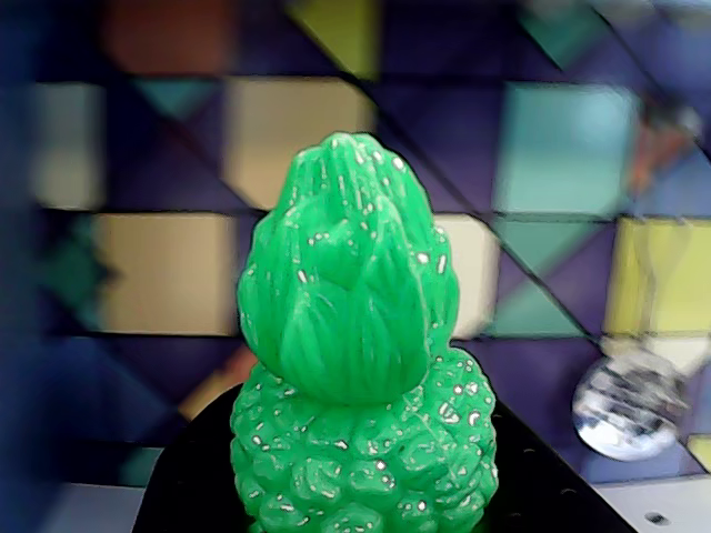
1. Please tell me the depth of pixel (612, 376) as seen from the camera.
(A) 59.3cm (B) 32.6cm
B
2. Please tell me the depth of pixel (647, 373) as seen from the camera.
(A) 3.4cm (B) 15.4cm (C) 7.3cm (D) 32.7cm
D
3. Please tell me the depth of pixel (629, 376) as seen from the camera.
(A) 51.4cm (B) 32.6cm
B
